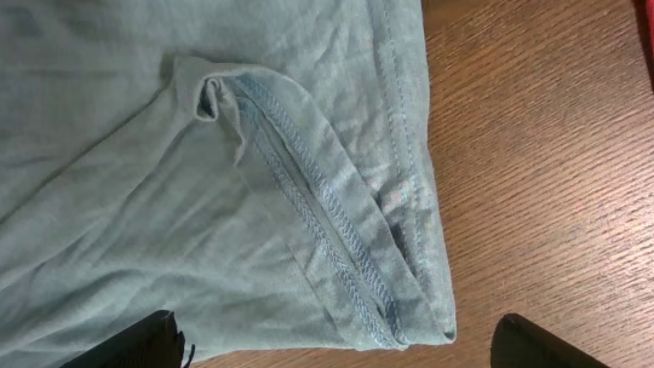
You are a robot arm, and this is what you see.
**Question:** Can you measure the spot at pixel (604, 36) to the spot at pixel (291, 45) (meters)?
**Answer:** 0.125 meters

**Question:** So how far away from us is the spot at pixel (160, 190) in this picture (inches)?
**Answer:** 7.5 inches

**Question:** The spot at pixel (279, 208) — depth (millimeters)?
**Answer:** 182 millimeters

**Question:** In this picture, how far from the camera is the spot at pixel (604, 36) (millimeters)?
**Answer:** 150 millimeters

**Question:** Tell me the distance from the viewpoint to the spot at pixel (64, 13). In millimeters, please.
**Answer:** 180 millimeters

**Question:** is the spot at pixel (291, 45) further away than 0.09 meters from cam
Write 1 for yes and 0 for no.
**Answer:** 1

